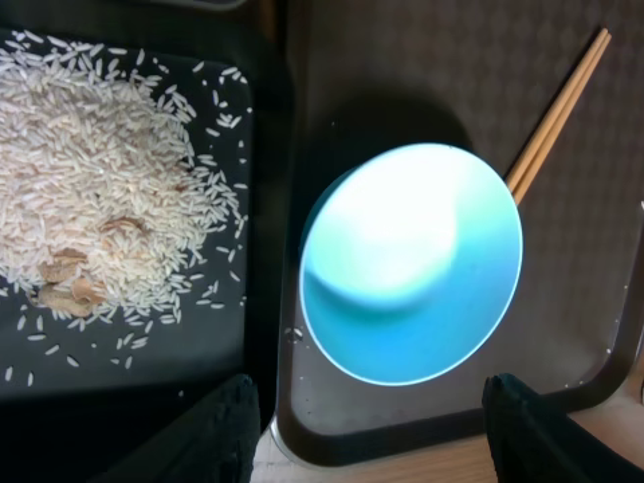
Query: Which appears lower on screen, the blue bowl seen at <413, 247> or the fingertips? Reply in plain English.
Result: The fingertips are lower in the frame.
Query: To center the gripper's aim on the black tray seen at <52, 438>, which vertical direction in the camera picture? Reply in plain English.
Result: For the jaws to point directly at the black tray seen at <52, 438>, the camera frame direction is down.
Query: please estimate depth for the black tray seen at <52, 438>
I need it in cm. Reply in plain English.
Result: The camera sees the black tray seen at <52, 438> at a depth of 19.5 centimetres.
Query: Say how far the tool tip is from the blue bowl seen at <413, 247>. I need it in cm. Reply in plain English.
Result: The separation between the fingertips and the blue bowl measures 16.3 centimetres.
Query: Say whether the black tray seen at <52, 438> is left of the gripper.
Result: yep
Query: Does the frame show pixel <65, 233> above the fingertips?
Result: Yep.
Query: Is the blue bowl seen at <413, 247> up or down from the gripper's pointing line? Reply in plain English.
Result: In the gripper's own frame, pointing straight at the blue bowl seen at <413, 247> requires the gripper to move down.
